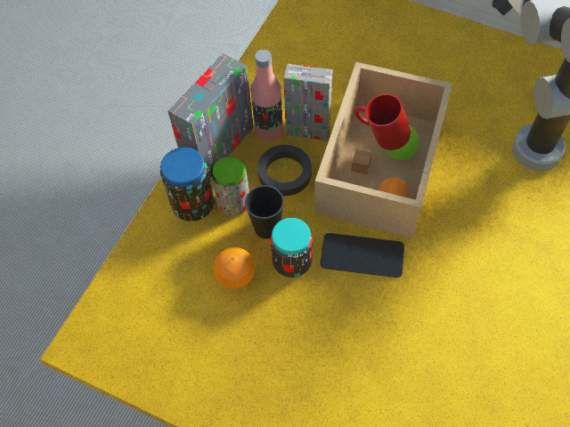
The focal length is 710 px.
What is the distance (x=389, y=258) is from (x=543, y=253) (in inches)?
11.78

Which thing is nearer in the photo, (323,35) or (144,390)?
(144,390)

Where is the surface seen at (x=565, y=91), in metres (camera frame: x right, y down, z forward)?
(0.504, -0.220, 1.265)

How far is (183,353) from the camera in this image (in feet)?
4.21

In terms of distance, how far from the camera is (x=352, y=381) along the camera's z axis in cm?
125.1

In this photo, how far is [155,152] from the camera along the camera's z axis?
2.56 metres

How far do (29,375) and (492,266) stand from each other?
1475 millimetres

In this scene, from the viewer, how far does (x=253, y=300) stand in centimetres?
133.2

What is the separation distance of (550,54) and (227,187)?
0.83 m

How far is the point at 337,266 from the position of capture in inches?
53.22

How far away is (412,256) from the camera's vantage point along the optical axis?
1.37m

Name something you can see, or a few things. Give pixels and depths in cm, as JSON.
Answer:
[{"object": "mug", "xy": [385, 115], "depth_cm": 141.4}, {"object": "jar", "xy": [187, 183], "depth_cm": 129.9}, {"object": "bottle", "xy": [266, 99], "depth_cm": 138.8}, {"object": "cup", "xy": [264, 206], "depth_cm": 138.7}]

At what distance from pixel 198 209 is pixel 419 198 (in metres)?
0.42

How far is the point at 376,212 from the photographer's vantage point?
1344 mm

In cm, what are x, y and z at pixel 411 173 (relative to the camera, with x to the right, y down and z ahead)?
(25.9, -8.3, 145.7)

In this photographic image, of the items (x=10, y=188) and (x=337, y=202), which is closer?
(x=337, y=202)

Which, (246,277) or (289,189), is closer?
(246,277)

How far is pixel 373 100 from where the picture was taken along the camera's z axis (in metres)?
1.36
